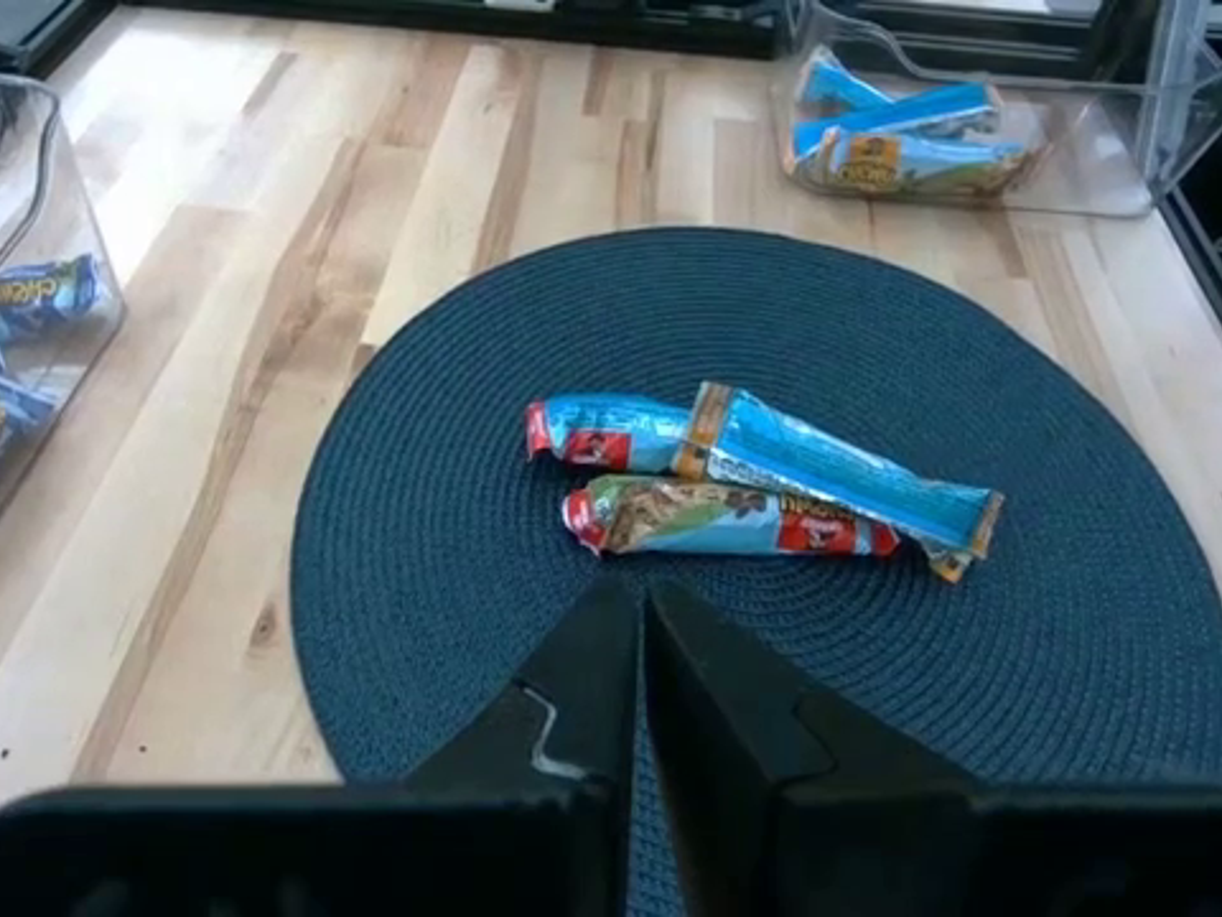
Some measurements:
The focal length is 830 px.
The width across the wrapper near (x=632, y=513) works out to 1.1 inches.
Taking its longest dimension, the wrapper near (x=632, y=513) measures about 4.7 inches.
